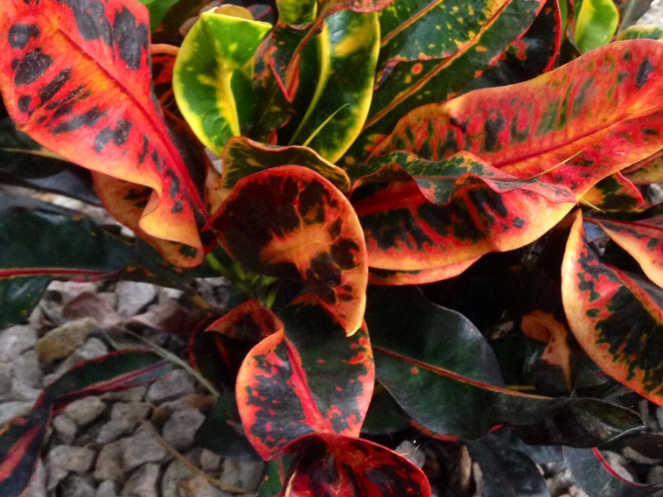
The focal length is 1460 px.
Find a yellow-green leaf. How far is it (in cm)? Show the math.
Location: (340, 83)
Edges: (324, 157), (359, 12)
Size in pixels = √((359 - 324)² + (157 - 12)²) = 149 px
Actual size ≈ 8.8 cm
Depth = focal length · actual size / size in pixels = 1460 · 8.8 / 149 = 86.2 cm
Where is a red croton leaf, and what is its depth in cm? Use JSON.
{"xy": [527, 148], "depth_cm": 80.2}
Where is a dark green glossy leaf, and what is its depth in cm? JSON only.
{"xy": [454, 66], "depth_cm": 87.6}
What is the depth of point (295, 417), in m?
0.776
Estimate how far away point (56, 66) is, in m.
0.716
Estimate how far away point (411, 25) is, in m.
0.857
